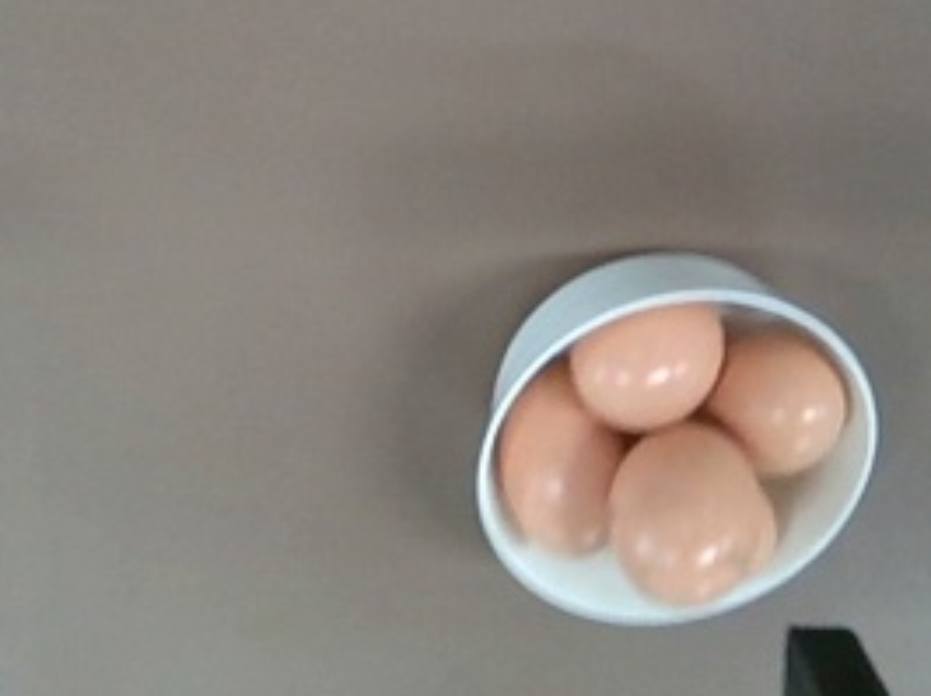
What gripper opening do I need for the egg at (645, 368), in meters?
About 0.031 meters across.

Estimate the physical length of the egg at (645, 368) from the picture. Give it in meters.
Around 0.044 meters, longest side.

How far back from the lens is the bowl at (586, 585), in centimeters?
Estimated at 40.8 centimeters.

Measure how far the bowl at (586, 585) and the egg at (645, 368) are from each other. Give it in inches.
roughly 3.2 inches

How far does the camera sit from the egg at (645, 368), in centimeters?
I'd say 37.2 centimeters.

